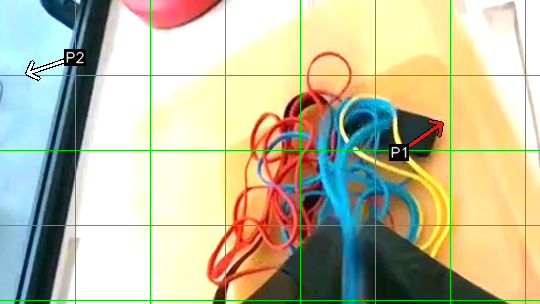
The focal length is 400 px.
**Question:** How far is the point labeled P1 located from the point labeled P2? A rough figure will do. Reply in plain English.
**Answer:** I get 2571 millimetres.

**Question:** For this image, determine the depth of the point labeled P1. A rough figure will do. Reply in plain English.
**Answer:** The depth is 211 millimetres.

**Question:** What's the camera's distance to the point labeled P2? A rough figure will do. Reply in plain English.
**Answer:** Estimated at 2333 millimetres.

